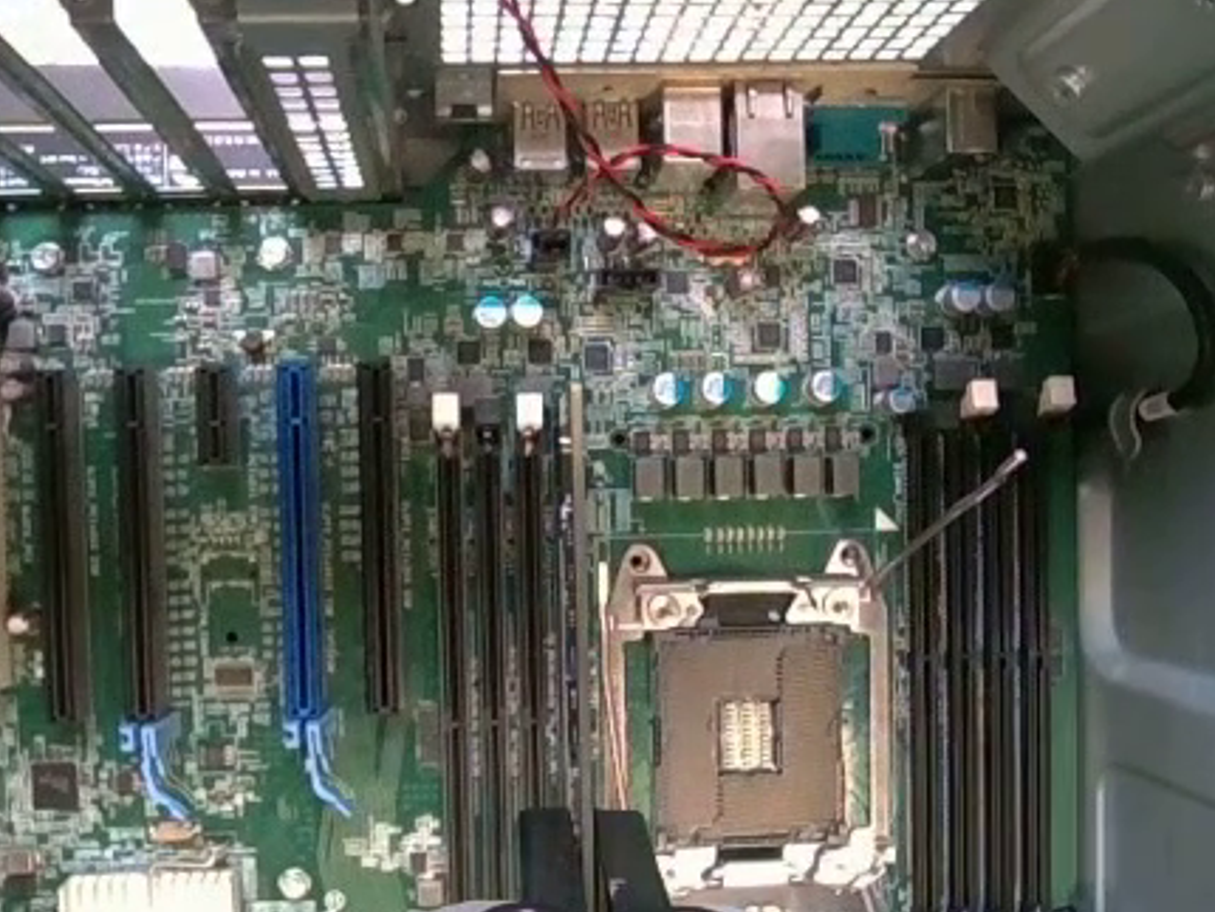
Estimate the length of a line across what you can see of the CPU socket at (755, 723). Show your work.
True size ≈ 7.6 cm
Opposite edges: (609, 726), (889, 722)
Size in the image = √((889 − 609)² + (726 − 722)²) = 280 px
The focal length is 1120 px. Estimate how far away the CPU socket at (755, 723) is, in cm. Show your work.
Depth = focal length × true size / size in the image = 1120 × 7.6 / 280 = 30.4 cm
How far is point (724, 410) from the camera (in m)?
0.294
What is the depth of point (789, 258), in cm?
29.5
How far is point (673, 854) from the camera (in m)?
0.294
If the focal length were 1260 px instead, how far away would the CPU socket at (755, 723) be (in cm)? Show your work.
Depth = focal length × true size / size in the image = 1260 × 7.6 / 280 = 34.2 cm
